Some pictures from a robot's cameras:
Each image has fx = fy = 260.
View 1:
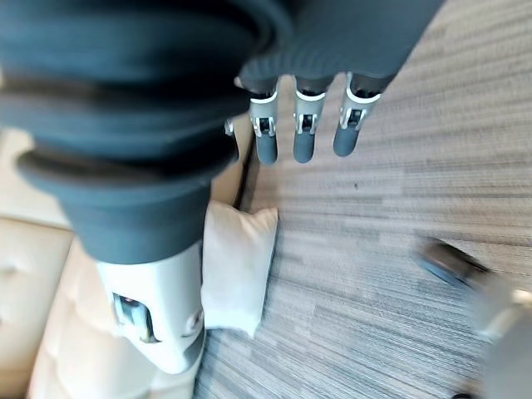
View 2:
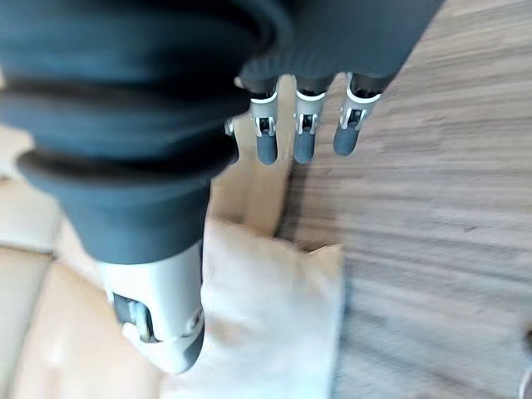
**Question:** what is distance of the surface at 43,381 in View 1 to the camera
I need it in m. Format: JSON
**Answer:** {"result_m": 0.675}

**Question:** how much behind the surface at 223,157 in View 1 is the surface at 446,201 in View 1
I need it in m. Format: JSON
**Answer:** {"result_m": 0.483}

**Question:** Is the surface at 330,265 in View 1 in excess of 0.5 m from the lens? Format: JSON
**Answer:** {"result": true}

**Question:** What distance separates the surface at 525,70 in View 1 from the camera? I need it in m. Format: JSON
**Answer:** {"result_m": 0.501}

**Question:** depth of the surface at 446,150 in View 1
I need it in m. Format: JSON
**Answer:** {"result_m": 0.562}

